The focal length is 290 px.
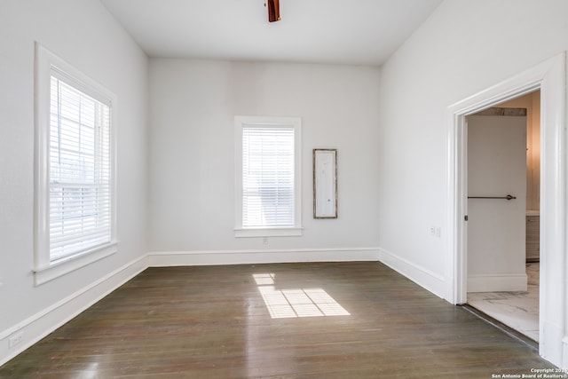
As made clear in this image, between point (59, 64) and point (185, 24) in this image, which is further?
point (185, 24)

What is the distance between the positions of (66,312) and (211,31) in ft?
11.9

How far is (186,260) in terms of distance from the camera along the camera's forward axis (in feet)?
15.2

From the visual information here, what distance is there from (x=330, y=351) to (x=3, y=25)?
336cm

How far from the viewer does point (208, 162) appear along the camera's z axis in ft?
15.3

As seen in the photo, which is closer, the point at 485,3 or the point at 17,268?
the point at 17,268

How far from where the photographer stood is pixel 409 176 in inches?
158

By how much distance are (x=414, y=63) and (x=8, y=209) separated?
4.57 meters

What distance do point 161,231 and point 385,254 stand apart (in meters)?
3.70

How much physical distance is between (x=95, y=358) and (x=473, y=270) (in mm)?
3877

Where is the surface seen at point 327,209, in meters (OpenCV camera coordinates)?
(0.75, 0.35, 4.88)

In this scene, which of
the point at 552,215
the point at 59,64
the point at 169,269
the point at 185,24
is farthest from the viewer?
the point at 169,269

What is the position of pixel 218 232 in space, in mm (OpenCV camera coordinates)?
(-1075, 716, 4699)

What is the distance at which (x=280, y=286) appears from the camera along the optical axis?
3658 mm

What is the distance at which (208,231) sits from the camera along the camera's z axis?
4684 mm

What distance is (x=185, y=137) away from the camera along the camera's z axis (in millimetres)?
4633

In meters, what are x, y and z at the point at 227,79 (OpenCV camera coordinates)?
(-0.93, -1.81, 4.70)

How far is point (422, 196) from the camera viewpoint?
3.70 m

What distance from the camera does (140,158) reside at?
14.1 feet

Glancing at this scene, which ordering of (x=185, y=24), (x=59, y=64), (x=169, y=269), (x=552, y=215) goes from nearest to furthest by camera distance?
(x=552, y=215) → (x=59, y=64) → (x=185, y=24) → (x=169, y=269)

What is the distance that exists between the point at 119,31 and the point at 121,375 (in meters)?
3.85

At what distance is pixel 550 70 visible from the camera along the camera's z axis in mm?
2037

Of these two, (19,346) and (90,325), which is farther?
(90,325)
